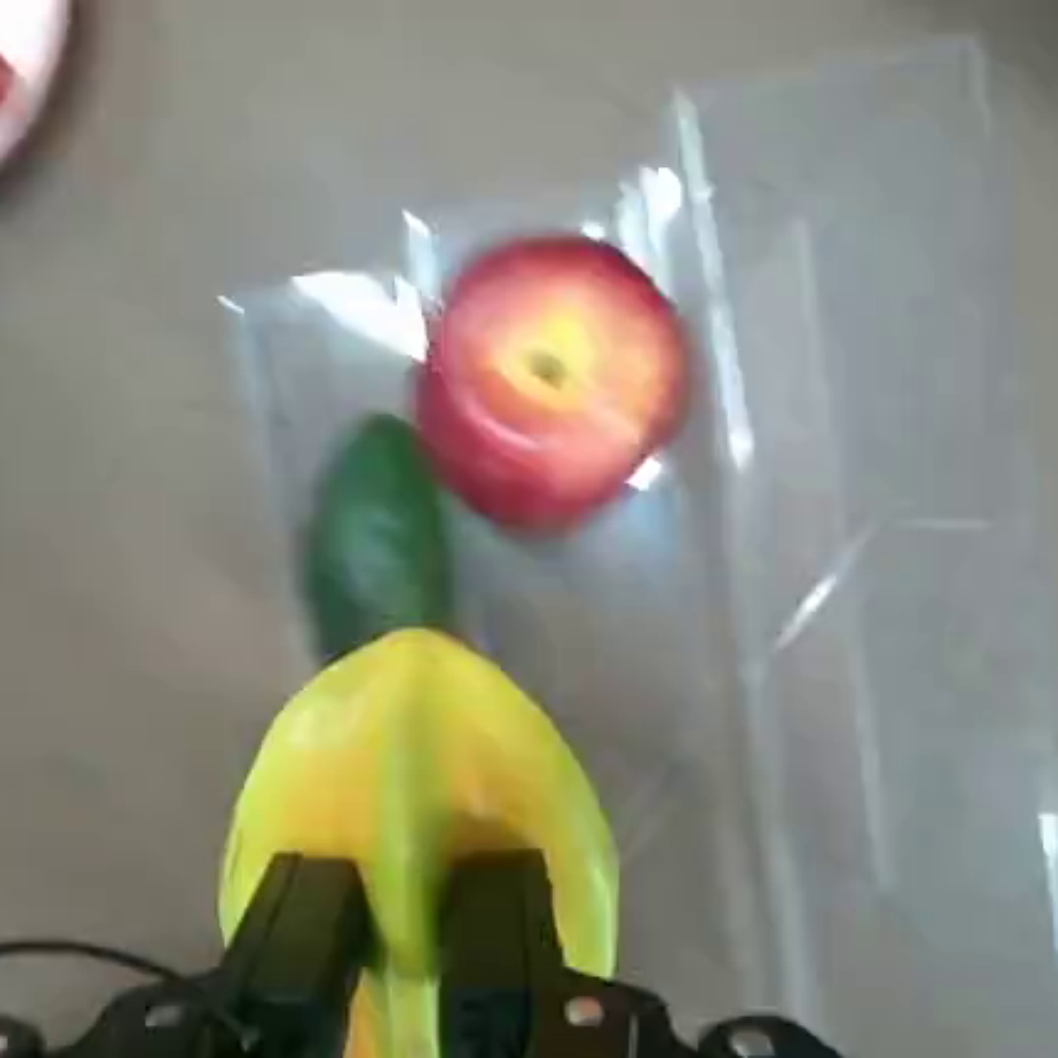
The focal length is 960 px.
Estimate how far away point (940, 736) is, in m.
0.402
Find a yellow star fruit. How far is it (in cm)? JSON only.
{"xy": [415, 790], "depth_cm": 14.9}
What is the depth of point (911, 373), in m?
0.385
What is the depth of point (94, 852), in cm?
44.3
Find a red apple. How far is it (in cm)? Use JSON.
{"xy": [553, 376], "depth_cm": 24.2}
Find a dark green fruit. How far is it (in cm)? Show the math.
Location: (381, 529)
Edge pixels: (301, 550), (445, 514)
Span in pixels = sqrt((445 - 301)^2 + (550 - 514)^2) = 148 px
Real span: about 5.2 cm
Depth = focal length * real span / span in pixels = 960 * 5.2 / 148 = 33.7 cm
